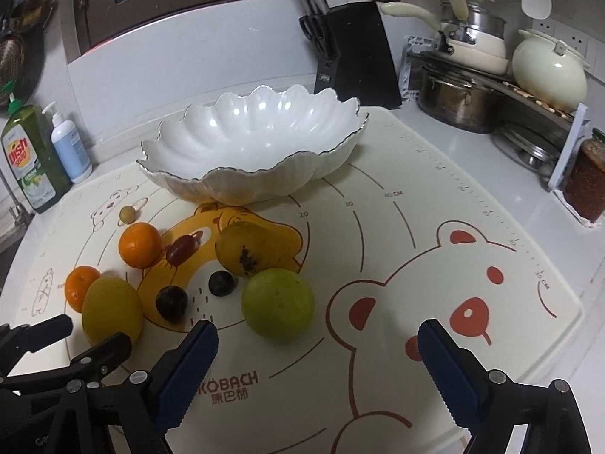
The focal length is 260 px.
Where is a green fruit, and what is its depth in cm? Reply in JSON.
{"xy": [279, 303], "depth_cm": 15.2}
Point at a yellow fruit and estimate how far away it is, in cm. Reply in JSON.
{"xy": [111, 308], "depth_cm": 14.1}
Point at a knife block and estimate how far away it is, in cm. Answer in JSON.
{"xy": [359, 68], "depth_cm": 39.3}
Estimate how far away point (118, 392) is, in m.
0.054
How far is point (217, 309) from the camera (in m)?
0.194
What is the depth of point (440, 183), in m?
0.304
